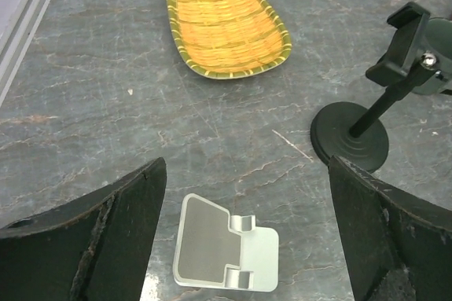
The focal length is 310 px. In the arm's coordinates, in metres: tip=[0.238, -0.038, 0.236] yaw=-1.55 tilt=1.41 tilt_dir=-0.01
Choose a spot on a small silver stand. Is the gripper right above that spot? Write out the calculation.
Small silver stand: pixel (226, 251)
Spot straight below the gripper: (223, 229)
Offset right in the image: about 0.005 m
Offset up in the image: about -0.017 m
Image right, in the arm's axes = (cos(yaw), sin(yaw)) = (cos(-1.55), sin(-1.55)) = (0.021, -1.000)
Image up, in the arm's axes = (-sin(yaw), cos(yaw)) = (1.000, 0.021)
Move = offset right * image right + offset up * image up = 0.005 * (0.021, -1.000) + (-0.017) * (1.000, 0.021) = (-0.017, -0.005) m
Target = tip + move = (0.238, -0.038) + (-0.017, -0.005) = (0.221, -0.043) m
Length of the move = sqrt((-0.017)^2 + (-0.005)^2) = 0.018 m
Lined up (within 0.02 m)? 0.018 < 0.02, so yes
